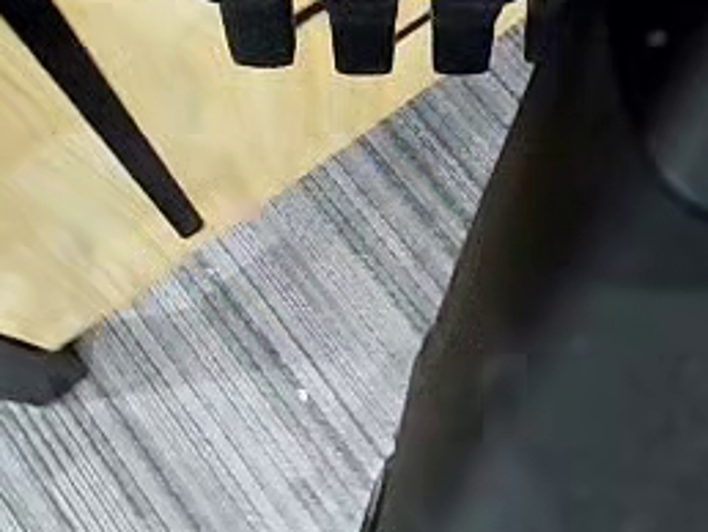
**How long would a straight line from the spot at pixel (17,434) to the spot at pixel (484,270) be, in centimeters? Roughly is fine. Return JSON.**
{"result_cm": 64}

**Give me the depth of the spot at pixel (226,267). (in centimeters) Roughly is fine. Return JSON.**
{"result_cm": 67}

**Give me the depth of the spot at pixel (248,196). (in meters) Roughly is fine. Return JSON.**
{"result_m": 0.61}

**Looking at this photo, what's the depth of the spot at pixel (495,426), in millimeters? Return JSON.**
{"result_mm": 71}

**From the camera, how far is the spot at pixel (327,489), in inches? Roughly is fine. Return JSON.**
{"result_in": 25}

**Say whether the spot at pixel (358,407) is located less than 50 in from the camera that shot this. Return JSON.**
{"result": true}

